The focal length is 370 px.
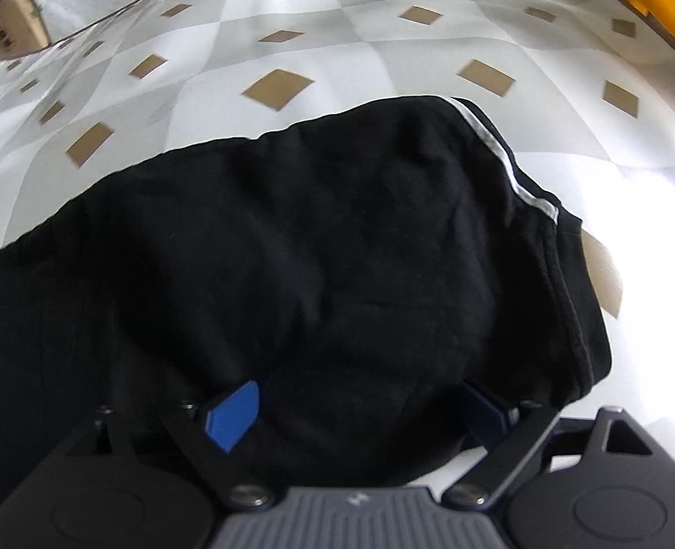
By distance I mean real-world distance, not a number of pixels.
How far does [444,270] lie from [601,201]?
148mm

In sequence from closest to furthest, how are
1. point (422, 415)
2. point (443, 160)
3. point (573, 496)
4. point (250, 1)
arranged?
point (573, 496) → point (422, 415) → point (443, 160) → point (250, 1)

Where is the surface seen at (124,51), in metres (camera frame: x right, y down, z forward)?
(-0.318, -0.335, 0.409)

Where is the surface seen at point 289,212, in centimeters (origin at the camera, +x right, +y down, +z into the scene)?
(-2.4, -3.0, 18.1)

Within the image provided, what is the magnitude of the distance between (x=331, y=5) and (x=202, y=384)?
0.528 metres

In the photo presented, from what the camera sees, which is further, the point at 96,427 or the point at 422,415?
the point at 422,415

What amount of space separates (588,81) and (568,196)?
0.206 m

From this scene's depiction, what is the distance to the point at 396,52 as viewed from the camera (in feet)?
0.938

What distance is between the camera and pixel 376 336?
0.150m

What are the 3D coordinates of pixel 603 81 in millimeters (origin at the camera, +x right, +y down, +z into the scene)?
(283, -218, 286)

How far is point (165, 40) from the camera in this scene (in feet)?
1.307

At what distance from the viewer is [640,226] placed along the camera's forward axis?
0.197 meters

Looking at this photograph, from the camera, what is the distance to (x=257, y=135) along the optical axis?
23.6 centimetres

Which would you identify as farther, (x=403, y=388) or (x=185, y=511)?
(x=403, y=388)

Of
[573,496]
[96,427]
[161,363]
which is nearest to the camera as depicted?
[573,496]

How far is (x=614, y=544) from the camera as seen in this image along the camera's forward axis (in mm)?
33

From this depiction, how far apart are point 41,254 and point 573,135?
0.394 metres

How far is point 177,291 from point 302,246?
63 millimetres

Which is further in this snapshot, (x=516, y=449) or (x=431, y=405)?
(x=431, y=405)

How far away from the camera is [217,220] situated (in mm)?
177

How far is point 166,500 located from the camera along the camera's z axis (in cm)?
5.0

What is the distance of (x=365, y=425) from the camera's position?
0.424 ft

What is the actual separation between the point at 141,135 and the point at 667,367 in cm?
39.8
